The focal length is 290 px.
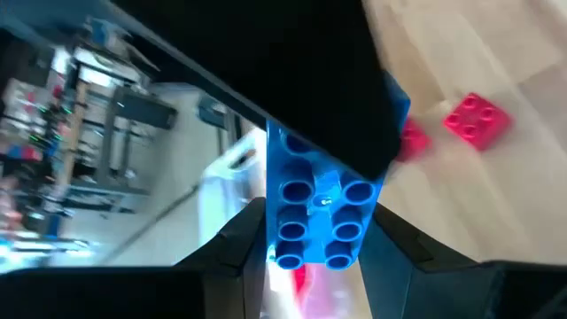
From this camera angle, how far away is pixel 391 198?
0.886ft

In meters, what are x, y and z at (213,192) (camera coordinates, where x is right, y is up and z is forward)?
(-0.094, -0.040, 0.377)

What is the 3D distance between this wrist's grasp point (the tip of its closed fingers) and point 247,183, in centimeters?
32.3

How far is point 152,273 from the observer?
0.036 metres

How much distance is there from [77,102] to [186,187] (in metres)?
1.672

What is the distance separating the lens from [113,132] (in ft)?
10.940

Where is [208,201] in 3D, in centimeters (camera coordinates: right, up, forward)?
(-9.9, -5.1, 36.8)

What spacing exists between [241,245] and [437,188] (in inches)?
8.72

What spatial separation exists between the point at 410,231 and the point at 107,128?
3826mm

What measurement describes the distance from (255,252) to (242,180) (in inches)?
13.67

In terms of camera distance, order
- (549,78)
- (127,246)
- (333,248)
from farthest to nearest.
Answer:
(127,246) → (549,78) → (333,248)

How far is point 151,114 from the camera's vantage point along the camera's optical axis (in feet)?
11.209

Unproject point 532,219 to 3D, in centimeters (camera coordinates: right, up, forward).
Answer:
(16.8, -3.9, 19.2)

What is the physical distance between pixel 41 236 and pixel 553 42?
15.351 ft

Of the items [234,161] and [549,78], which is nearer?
[549,78]

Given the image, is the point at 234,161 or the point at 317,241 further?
the point at 234,161

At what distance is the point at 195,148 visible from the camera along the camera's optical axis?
9.264ft

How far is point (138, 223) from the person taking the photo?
11.748 feet

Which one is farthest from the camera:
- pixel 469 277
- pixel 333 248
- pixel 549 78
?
pixel 549 78

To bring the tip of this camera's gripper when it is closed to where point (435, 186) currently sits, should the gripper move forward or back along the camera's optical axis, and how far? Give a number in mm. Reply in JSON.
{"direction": "forward", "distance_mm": 133}

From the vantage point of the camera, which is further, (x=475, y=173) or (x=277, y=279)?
(x=277, y=279)

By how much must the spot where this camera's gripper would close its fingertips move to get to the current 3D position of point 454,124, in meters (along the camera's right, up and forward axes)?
(0.120, 0.048, 0.111)

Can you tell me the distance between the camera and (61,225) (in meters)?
3.596

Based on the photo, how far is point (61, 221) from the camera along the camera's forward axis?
357.9 cm

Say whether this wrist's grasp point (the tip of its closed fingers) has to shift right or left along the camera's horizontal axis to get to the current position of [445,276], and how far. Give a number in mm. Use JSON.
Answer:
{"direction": "right", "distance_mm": 20}

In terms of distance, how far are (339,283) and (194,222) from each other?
7.915 feet

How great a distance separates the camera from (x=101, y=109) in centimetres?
330.1
